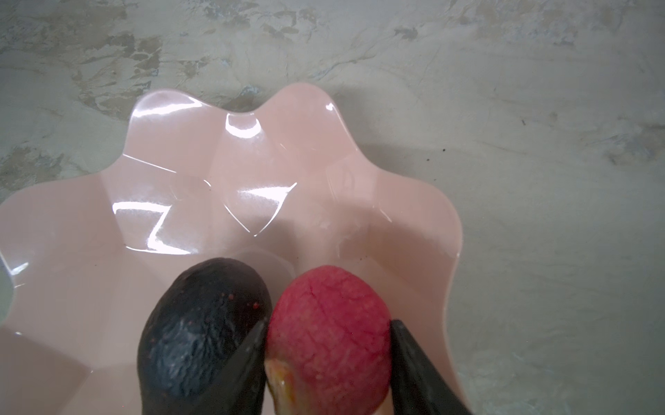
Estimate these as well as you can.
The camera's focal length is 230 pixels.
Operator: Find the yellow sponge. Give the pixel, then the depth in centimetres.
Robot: not in this picture
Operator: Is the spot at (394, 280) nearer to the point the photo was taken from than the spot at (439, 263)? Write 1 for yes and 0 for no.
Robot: 0
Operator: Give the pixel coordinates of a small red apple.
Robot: (329, 287)
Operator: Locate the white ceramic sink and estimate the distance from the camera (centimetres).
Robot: not found
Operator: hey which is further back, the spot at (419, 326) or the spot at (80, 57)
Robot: the spot at (80, 57)
